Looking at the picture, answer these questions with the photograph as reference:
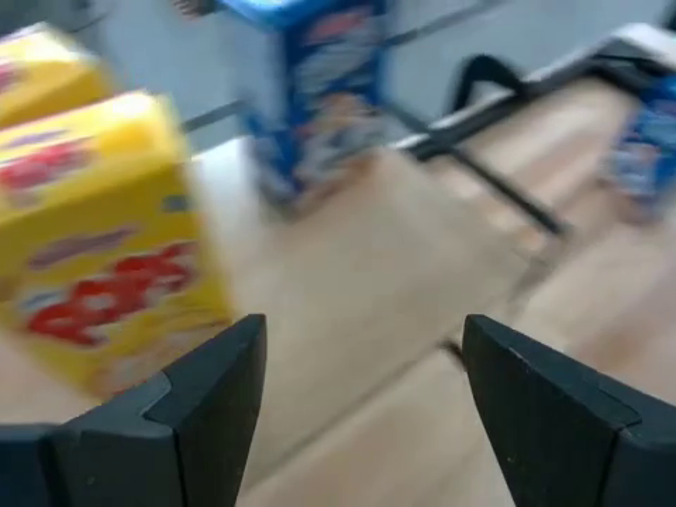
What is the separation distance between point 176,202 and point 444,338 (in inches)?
5.92

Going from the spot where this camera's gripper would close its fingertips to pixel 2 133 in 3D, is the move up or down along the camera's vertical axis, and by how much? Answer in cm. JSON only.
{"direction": "up", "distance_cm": 5.4}

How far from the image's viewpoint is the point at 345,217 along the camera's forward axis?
0.907ft

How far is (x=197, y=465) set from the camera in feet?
0.21

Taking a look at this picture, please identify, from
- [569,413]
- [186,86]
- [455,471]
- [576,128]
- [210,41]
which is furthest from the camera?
[210,41]

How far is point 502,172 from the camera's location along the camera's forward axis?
1.683 ft

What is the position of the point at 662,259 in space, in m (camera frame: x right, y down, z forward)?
(0.315, 0.006, 0.445)

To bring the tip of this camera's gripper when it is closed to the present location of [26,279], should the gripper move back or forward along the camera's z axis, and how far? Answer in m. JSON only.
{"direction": "forward", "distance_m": 0.020}

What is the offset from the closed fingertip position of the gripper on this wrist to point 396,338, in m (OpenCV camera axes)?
(0.021, 0.023, 0.121)

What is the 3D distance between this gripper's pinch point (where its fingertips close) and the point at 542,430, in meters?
0.04

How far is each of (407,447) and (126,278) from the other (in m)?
0.26

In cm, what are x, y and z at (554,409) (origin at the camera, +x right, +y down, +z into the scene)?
(3.4, 2.4, 7.1)

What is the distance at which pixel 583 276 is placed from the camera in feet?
1.42

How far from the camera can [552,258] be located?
0.44 m

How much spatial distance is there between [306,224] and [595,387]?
0.21 meters

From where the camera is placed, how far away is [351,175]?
0.930 feet

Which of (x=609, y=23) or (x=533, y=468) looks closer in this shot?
(x=533, y=468)

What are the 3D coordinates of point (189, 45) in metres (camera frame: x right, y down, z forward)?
(-0.747, -1.043, 2.273)

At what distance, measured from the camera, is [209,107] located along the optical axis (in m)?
1.97

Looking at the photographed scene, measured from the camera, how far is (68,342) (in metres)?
0.16

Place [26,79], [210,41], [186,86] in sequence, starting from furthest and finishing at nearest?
[210,41] → [186,86] → [26,79]

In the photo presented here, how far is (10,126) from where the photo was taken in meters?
0.15

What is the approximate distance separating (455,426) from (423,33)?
2.44 meters

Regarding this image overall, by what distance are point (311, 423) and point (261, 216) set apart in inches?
5.01

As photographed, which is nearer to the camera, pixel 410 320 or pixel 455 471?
pixel 410 320

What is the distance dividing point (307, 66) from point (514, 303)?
301 millimetres

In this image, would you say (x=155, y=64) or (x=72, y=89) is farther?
(x=155, y=64)
